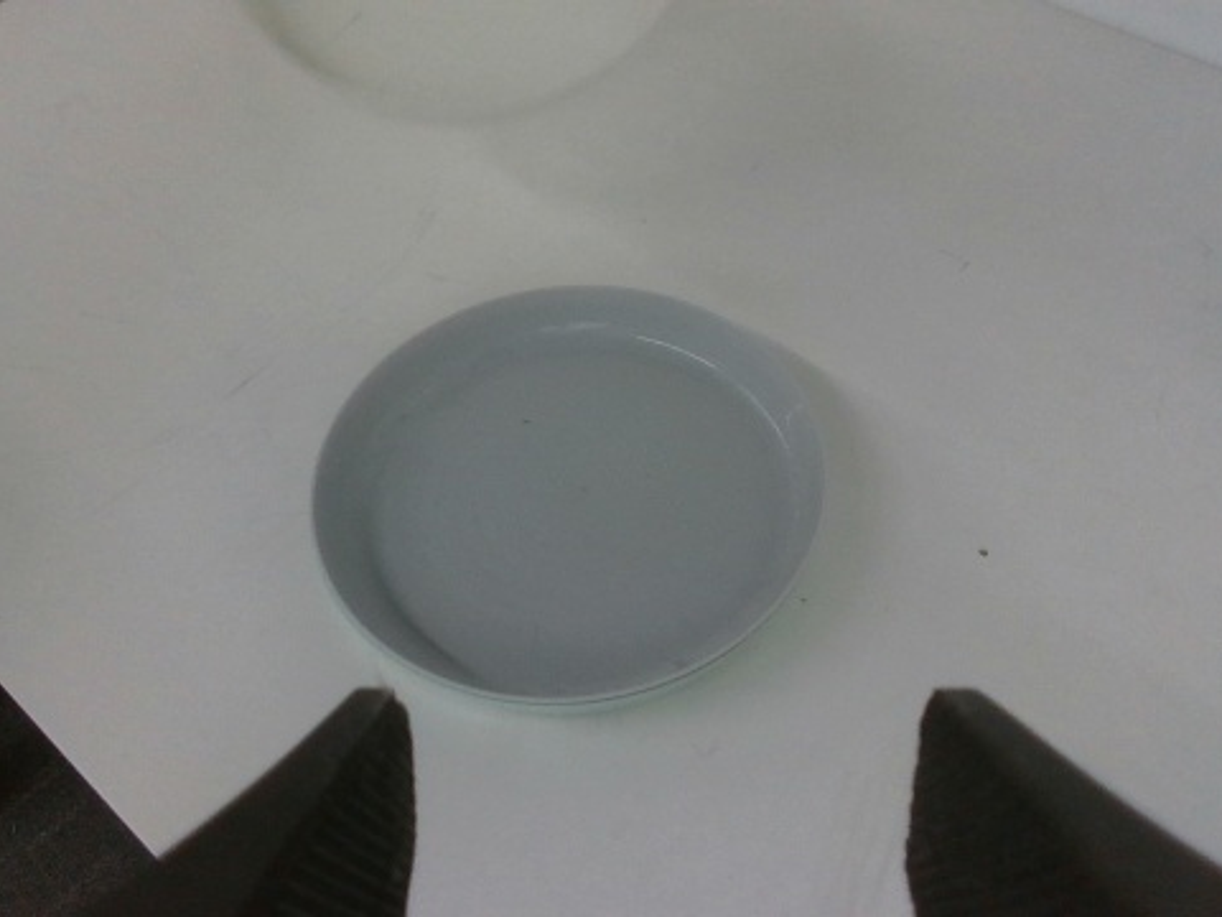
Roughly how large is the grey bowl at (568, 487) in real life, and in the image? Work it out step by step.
True size ≈ 18.0 cm
Opposite edges: (314, 495), (821, 495)
Apparent size = 821 - 314 = 507 px
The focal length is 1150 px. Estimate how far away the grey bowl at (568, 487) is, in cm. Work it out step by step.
Distance = focal length × true size / apparent size = 1150 × 18.0 / 507 = 40.8 cm
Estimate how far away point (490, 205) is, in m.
0.528
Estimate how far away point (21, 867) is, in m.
1.122
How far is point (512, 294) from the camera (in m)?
0.466
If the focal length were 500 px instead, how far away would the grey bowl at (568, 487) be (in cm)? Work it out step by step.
Distance = focal length × true size / apparent size = 500 × 18.0 / 507 = 17.8 cm
